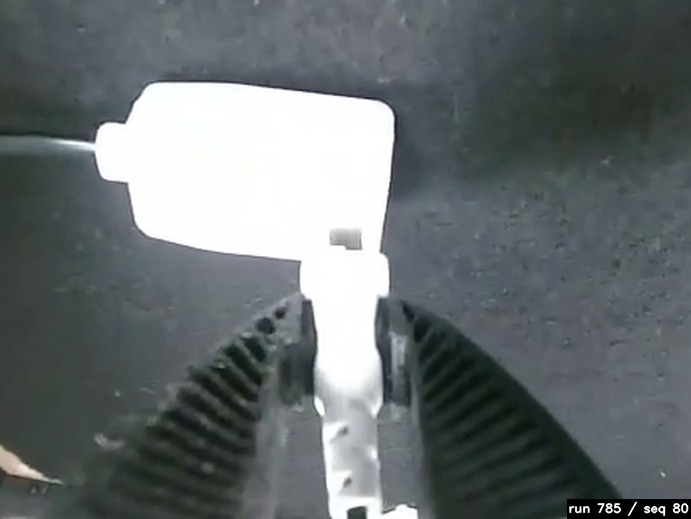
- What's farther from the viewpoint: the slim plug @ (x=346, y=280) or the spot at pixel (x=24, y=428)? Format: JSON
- {"result": "spot at pixel (x=24, y=428)"}
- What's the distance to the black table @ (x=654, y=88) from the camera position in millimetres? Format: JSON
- {"result_mm": 132}
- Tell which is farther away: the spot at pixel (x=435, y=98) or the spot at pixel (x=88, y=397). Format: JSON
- {"result": "spot at pixel (x=88, y=397)"}
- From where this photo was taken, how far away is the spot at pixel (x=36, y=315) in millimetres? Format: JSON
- {"result_mm": 193}
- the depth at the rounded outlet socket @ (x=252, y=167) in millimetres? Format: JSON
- {"result_mm": 135}
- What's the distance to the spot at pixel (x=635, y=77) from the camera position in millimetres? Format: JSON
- {"result_mm": 131}
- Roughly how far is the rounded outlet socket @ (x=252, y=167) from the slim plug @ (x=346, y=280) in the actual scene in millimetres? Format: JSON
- {"result_mm": 29}
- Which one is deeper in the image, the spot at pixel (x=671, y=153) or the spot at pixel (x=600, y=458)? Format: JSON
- {"result": "spot at pixel (x=600, y=458)"}
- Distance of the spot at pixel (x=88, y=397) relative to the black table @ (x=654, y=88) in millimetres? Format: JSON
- {"result_mm": 175}
